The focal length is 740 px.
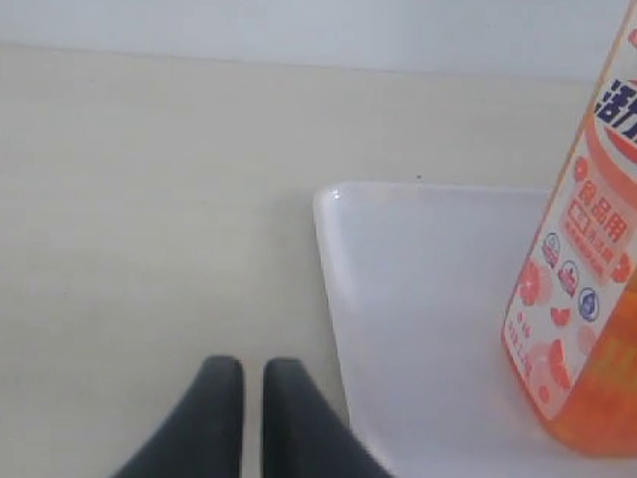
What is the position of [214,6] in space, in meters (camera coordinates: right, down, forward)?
(-0.089, -0.197, 0.629)

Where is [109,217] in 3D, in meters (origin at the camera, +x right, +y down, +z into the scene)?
(-0.126, -0.013, 0.441)

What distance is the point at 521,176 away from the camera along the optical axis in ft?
1.75

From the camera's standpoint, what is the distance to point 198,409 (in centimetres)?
10.2

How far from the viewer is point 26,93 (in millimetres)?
562

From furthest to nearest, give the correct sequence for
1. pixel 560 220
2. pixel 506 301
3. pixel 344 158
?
1. pixel 344 158
2. pixel 506 301
3. pixel 560 220

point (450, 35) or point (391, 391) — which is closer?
point (391, 391)

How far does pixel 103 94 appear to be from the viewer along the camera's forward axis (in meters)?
0.57

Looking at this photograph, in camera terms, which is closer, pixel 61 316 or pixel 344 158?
pixel 61 316

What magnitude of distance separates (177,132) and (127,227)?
128 millimetres

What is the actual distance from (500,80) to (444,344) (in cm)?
36.7

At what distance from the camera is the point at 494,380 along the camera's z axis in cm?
36.6

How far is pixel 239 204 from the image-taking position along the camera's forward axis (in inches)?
18.41

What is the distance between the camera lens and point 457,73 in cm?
68.8

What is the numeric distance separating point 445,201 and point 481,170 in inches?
2.27

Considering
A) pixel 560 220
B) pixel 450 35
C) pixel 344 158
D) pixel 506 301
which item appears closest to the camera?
pixel 560 220

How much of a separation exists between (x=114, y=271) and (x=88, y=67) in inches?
11.00

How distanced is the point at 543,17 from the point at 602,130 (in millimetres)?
405

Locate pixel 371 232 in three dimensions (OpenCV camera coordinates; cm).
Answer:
(3.2, -0.4, 45.7)

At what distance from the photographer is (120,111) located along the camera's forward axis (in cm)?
55.6

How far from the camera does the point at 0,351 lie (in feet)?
1.13

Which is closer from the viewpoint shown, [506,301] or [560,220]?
[560,220]

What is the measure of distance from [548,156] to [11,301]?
15.28 inches
